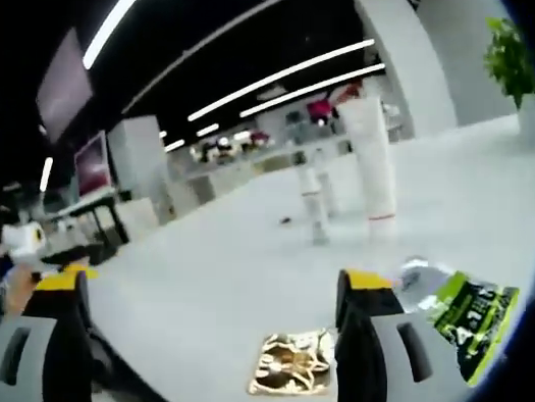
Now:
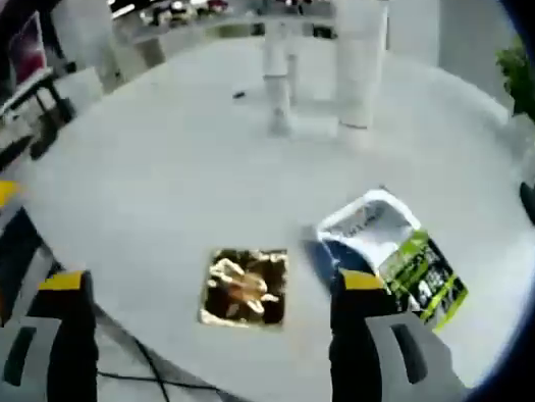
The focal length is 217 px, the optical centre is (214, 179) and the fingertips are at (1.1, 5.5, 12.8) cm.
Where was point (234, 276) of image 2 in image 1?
[286, 354]
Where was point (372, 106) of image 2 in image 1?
[394, 193]
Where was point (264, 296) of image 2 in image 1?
[313, 367]
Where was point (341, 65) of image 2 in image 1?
[361, 164]
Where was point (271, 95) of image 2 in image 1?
[311, 213]
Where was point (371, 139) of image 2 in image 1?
[401, 226]
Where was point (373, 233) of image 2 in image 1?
[411, 293]
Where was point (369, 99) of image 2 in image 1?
[390, 187]
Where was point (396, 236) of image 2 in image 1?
[434, 288]
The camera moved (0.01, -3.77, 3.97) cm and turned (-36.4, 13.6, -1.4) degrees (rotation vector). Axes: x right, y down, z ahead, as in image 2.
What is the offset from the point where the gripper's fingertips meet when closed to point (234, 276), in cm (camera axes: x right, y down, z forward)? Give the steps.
Match in image 1: (286, 354)
Lens distortion: too large to triangulate
Estimated depth ≈ 15.7 cm
Right of the camera ≈ 1.6 cm
Down from the camera ≈ 7.6 cm
From the fingertips = (right, down, depth) − fingertips = (1.6, 7.6, 15.7) − (1.1, 5.5, 12.8) = (0.5, 2.1, 2.9) cm
Between the fingers? no
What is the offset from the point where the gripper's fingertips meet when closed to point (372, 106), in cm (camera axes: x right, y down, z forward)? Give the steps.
Match in image 1: (394, 193)
Lens distortion: too large to triangulate
Estimated depth ≈ 18.6 cm
Right of the camera ≈ 17.8 cm
Down from the camera ≈ -8.1 cm
From the fingertips = (right, down, depth) − fingertips = (17.8, -8.1, 18.6) − (1.1, 5.5, 12.8) = (16.7, -13.6, 5.8) cm
Between the fingers? no
